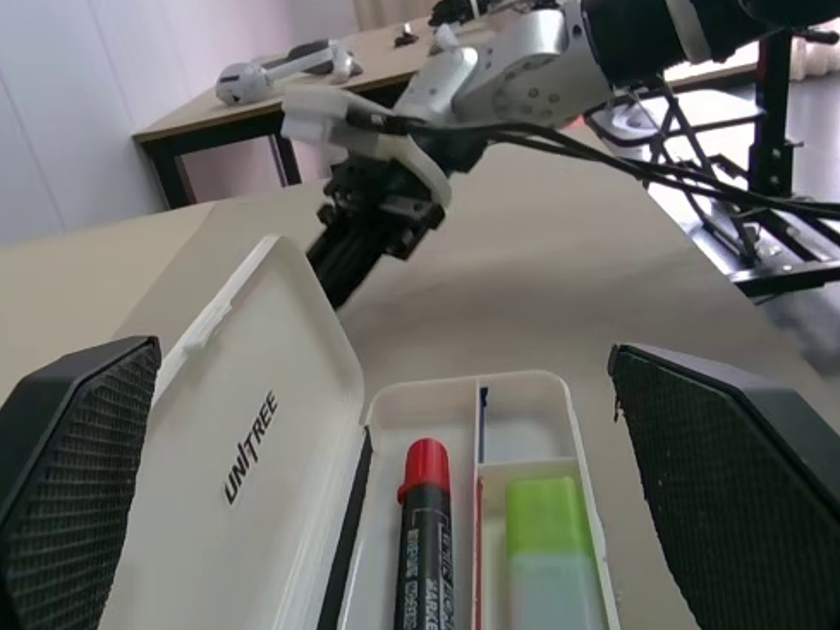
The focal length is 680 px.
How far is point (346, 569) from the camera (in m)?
0.235
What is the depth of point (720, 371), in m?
0.080
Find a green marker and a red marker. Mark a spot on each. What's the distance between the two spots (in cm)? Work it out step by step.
Green marker: at (552, 611), depth ≈ 19.7 cm
Red marker: at (425, 594), depth ≈ 20.5 cm
Difference across the image ≈ 3.6 cm
Depth difference = 20.5 − 19.7 = 0.8 cm
Total distance = √(difference across the image² + depth difference²) = √(3.6² + 0.8²) = 3.7 cm
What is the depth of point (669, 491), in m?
0.086
